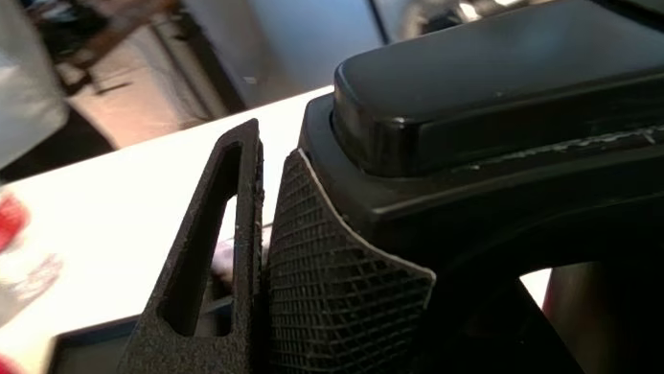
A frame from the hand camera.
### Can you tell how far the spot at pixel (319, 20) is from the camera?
73.3 in

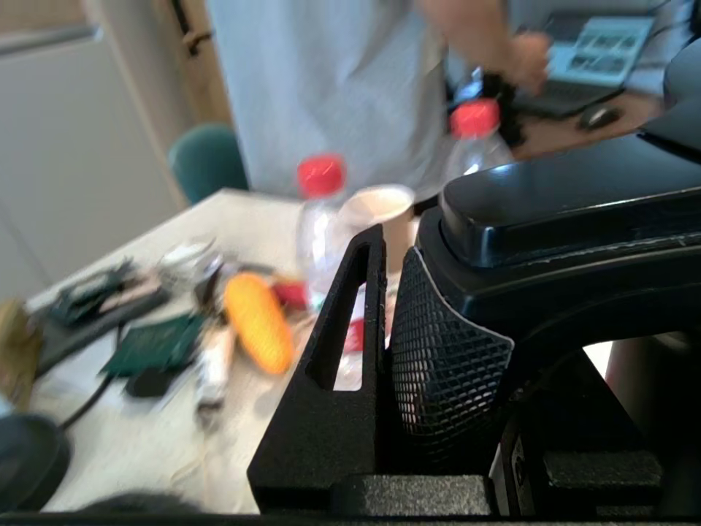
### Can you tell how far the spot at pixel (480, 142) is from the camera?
15.0 in

